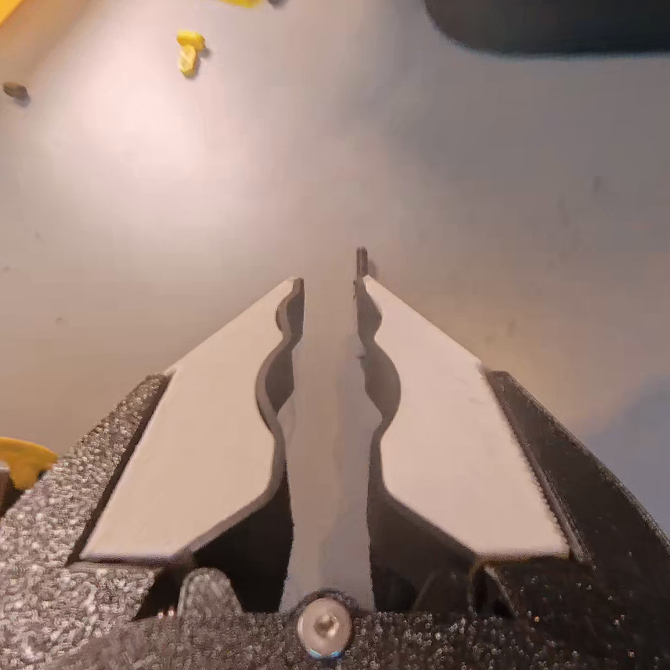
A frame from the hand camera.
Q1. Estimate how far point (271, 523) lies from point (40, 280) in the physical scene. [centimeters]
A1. I get 18.9 centimeters.

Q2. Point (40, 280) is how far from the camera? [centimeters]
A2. About 20.9 centimeters from the camera.

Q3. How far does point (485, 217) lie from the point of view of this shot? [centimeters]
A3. The depth is 19.5 centimeters.

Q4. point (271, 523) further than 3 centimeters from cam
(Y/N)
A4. Y

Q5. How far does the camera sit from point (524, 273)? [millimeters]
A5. Its depth is about 185 millimeters.

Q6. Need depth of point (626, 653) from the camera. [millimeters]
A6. 53 millimeters, roughly.

